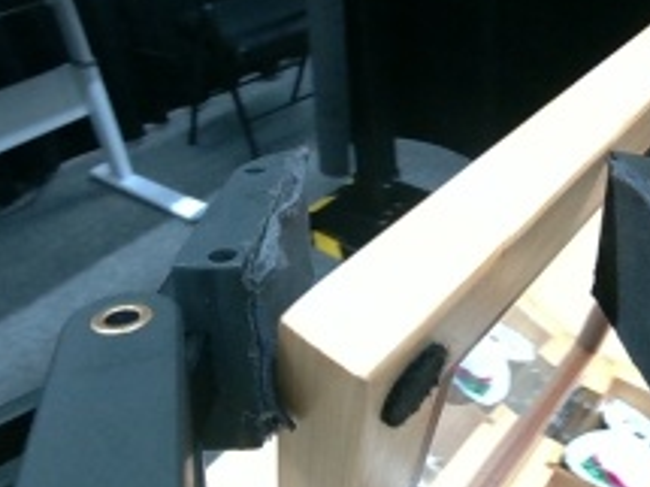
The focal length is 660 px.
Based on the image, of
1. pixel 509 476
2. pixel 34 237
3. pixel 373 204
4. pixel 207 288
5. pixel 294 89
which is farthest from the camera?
pixel 294 89

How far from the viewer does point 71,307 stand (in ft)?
5.402

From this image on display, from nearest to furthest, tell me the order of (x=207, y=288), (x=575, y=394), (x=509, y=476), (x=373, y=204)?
(x=207, y=288) → (x=509, y=476) → (x=575, y=394) → (x=373, y=204)

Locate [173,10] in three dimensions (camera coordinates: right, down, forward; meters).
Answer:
(-0.487, -0.766, 2.208)

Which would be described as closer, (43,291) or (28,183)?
(43,291)

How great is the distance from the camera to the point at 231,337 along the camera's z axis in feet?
0.269

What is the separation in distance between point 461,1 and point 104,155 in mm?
1398

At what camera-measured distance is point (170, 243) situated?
1.801 metres

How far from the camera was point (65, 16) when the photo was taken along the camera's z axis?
1789mm

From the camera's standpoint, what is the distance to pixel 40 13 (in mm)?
1892

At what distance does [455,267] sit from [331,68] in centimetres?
142.5

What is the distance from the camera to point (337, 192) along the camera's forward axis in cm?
185.0

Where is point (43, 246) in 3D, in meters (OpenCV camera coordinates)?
(-0.746, 0.006, 1.876)

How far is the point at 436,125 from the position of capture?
1.500 metres

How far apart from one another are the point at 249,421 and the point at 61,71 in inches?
80.40

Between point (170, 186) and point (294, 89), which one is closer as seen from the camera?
point (170, 186)

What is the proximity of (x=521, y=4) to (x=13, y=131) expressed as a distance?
4.501 ft

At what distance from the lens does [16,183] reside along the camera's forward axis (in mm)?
2114

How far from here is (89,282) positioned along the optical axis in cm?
171.5

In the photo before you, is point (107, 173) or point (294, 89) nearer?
point (107, 173)

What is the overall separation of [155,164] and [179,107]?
364mm

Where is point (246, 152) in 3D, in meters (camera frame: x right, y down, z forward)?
(-0.244, -0.293, 2.157)

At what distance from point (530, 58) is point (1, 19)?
1.402 metres
